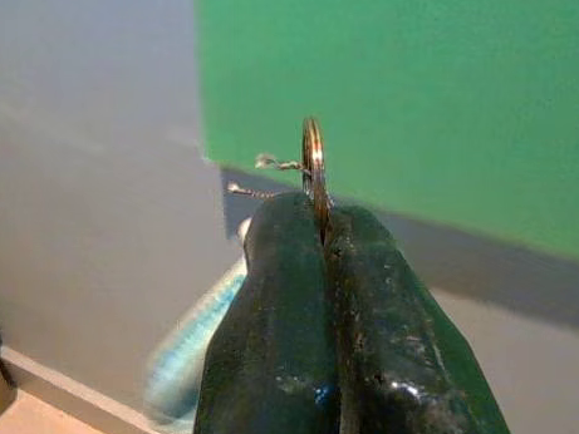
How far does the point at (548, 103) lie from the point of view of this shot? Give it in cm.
roughly 25 cm
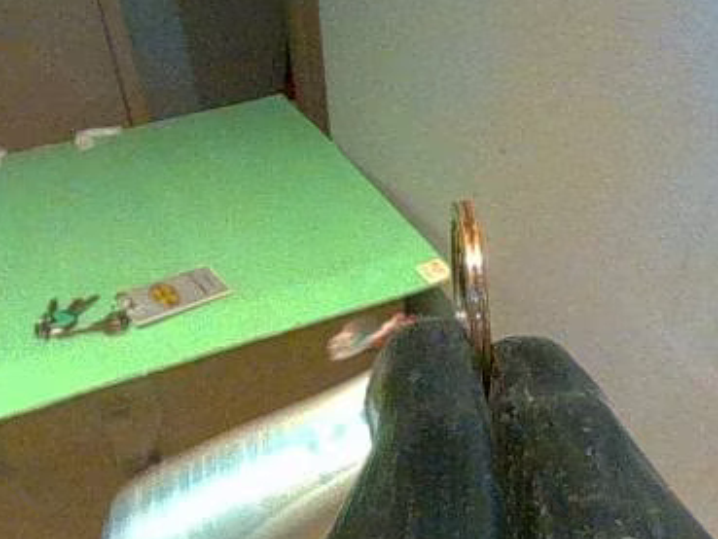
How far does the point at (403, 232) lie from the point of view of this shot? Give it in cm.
roughly 70 cm
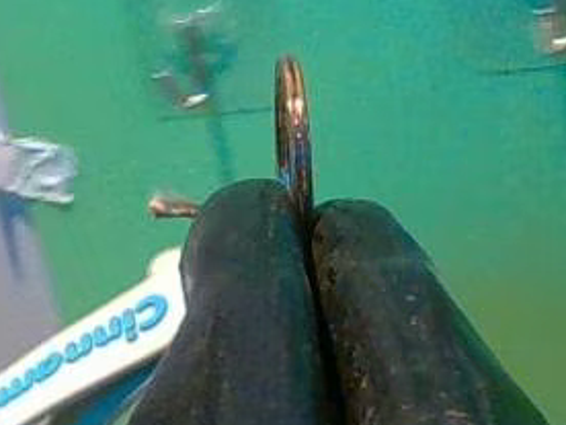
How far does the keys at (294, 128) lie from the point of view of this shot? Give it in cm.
roughly 11 cm
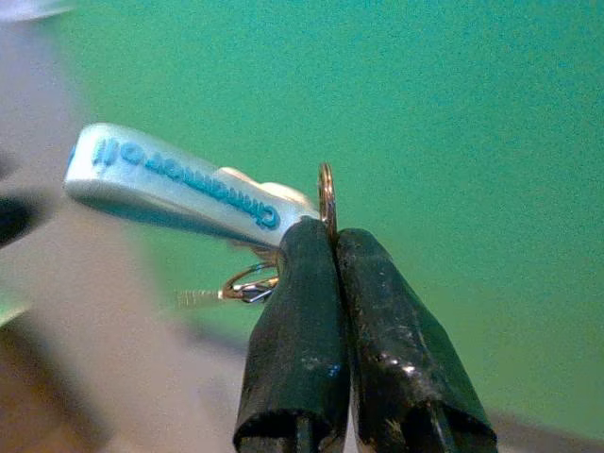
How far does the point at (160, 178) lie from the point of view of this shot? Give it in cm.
roughly 9 cm
